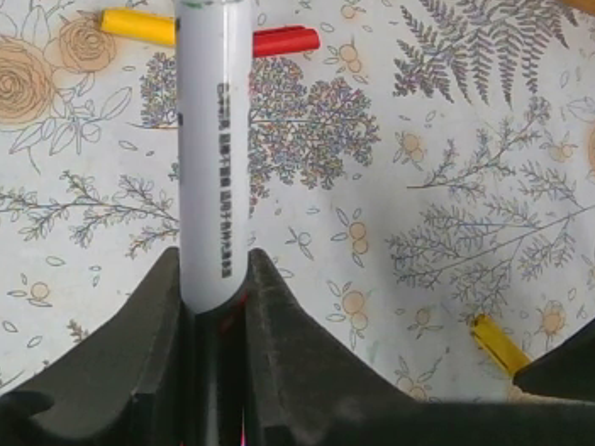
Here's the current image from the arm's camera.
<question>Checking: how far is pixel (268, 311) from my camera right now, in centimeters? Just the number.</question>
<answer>10.5</answer>
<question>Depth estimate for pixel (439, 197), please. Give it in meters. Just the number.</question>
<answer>0.413</answer>
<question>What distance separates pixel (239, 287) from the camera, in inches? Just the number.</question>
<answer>4.3</answer>
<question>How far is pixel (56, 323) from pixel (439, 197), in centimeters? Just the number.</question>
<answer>21.6</answer>
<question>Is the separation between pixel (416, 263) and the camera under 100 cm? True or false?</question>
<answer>True.</answer>
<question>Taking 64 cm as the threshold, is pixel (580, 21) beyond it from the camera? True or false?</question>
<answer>False.</answer>
